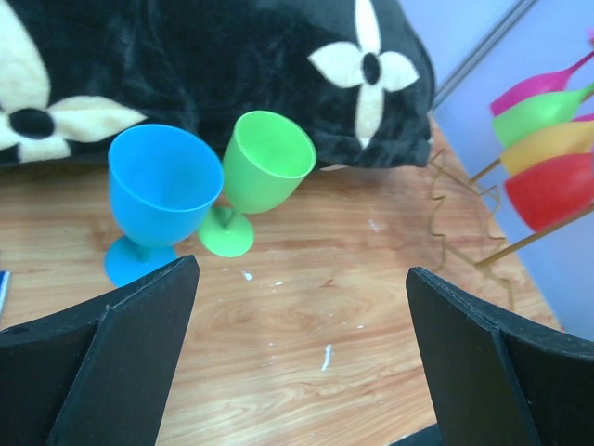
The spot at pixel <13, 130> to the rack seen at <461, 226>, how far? 71.8 cm
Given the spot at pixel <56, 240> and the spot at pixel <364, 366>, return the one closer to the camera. The spot at pixel <56, 240>
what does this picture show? A gripper's two black fingers over a wooden surface with colourful plastic goblets, a wire rack and a dark floral fabric.
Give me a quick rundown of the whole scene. A blue and a green plastic goblet stand on a wood-look surface, in front of a dark fabric item with white flower shapes. On the right, a gold-coloured wire rack holds several more plastic cups in pink, green, yellow and red. Two black gripper fingers show at the bottom of the frame.
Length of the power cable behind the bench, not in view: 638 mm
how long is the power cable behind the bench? The power cable is 638 mm long.
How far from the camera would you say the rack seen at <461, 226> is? 73.6 cm
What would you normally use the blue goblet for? It's normally used for drinking.
